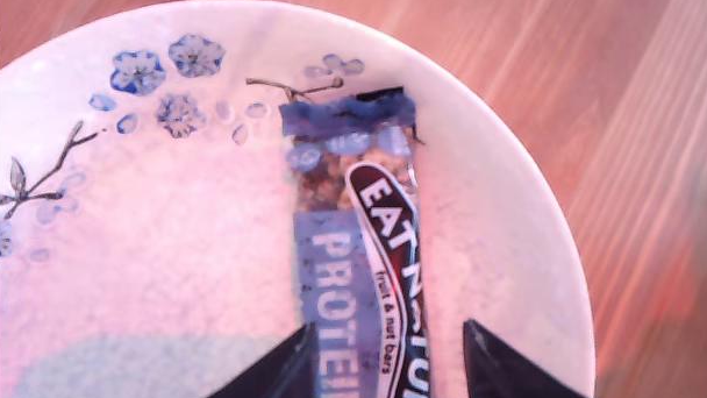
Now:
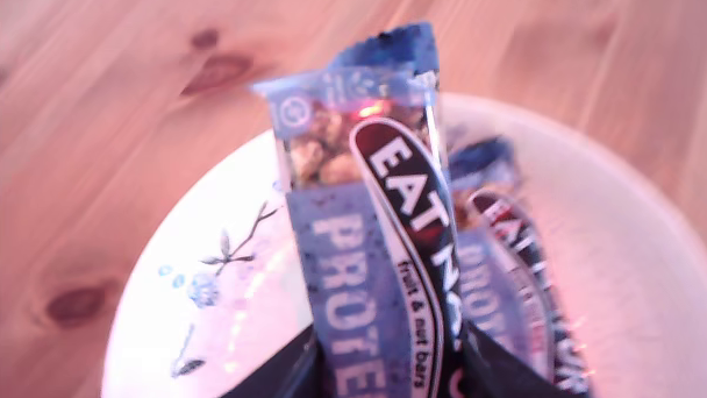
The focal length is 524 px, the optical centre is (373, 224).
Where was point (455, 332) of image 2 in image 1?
moved
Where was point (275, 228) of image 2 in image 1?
[94, 157]
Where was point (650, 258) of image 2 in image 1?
[531, 269]
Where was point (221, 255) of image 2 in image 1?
[13, 192]
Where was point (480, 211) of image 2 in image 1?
[356, 188]
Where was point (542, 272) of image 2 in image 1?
[411, 278]
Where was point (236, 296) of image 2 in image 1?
[35, 244]
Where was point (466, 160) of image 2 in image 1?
[353, 110]
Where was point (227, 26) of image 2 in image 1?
out of view
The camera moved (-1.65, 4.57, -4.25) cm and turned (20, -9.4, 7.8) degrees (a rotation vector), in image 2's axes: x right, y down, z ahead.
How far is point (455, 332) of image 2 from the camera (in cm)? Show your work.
Same point in image 1: it moved, so can't triangulate
Depth: about 11.4 cm
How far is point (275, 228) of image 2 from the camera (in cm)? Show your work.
Same point in image 1: (94, 157)
Lens distortion: small
With the camera's turn undone = (94, 157) rotated by (-20, 9.4, -7.8) degrees = (197, 372)
Disparity in y = 372 - 228 = 144 px
Pixels from centre = 372 - 224 = 148 px
Depth = (focal length * move down - pixels from centre * move ahead) / disparity = (524 * 4.57 - 148 * (-4.25)) / 144 = (2394.68 - (-629)) / 144 = 3023.68 / 144 = 21.0 cm
